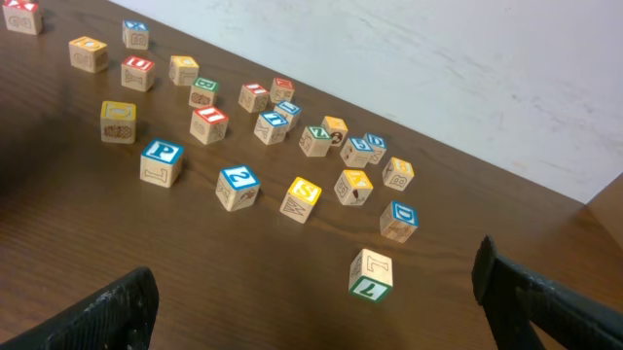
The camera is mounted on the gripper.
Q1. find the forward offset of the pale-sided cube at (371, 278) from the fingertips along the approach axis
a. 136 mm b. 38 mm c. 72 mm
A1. a

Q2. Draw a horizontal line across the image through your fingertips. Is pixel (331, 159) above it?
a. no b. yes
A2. b

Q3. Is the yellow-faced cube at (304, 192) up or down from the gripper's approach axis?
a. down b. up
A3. a

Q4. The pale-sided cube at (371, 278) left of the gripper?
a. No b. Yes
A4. a

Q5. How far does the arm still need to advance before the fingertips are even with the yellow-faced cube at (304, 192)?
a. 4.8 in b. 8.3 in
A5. b

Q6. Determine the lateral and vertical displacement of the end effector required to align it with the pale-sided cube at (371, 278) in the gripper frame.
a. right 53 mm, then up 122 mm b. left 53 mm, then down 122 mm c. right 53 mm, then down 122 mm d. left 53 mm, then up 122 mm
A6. c

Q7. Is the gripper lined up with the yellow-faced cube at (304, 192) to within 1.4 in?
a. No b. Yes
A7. a

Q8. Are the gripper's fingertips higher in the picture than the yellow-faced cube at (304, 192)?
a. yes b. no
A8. b

